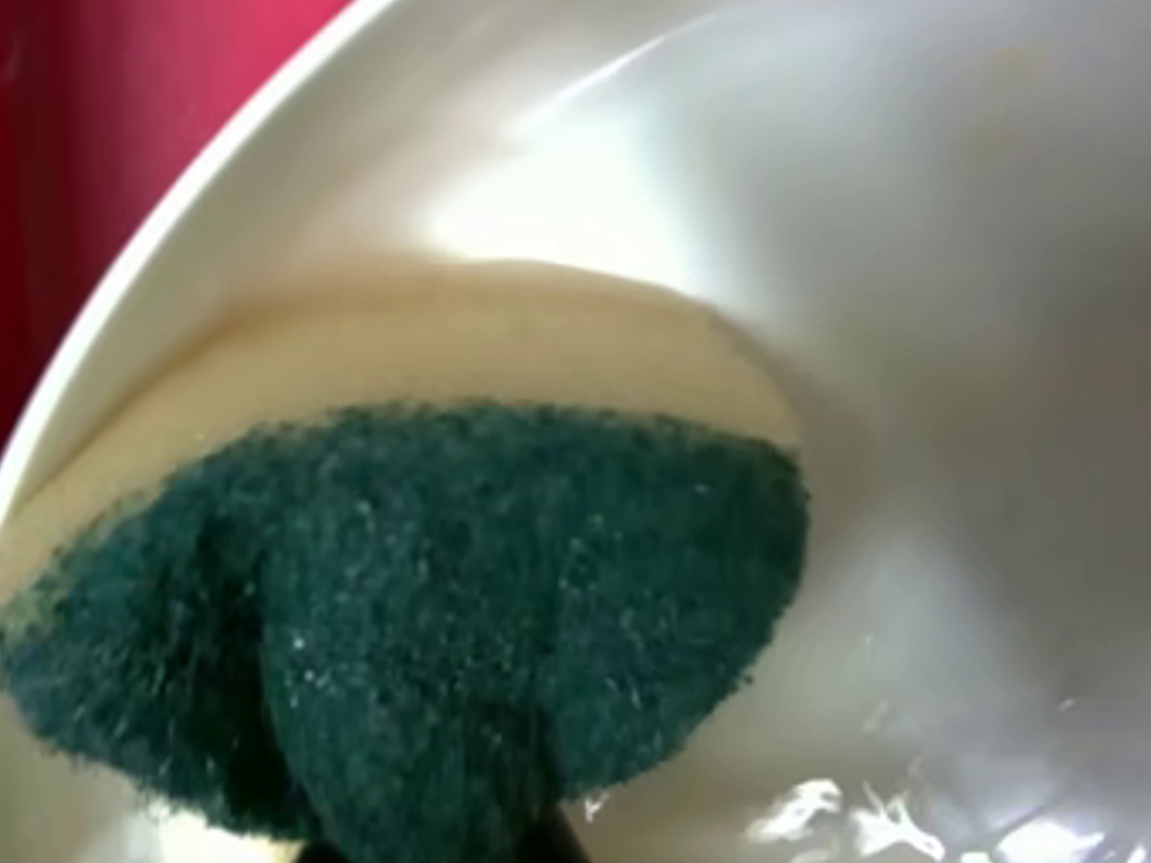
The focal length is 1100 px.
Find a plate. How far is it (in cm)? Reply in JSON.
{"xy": [1037, 106], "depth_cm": 8.3}
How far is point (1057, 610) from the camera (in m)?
0.094
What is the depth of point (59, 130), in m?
0.088
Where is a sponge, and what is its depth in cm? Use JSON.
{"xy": [384, 593], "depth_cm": 7.2}
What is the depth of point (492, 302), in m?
0.082
